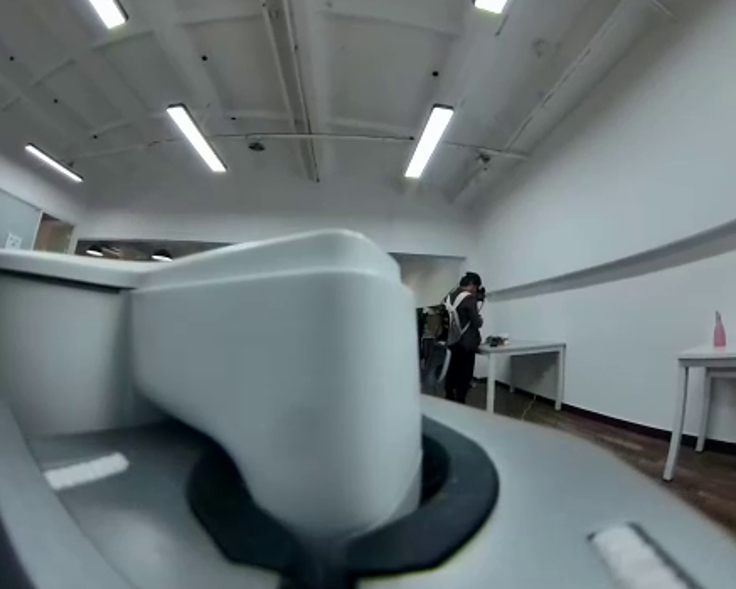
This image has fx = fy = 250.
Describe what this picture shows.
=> A large, smooth, pale part fills the foreground of a white-walled room, with a person in dark clothes standing near a table and a pink bottle on another table at the right.
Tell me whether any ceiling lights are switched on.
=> Yes, several ceiling lights are switched on.
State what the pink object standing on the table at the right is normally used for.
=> It looks like a bottle, which is normally used for holding liquid.
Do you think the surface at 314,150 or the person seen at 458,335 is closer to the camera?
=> person seen at 458,335
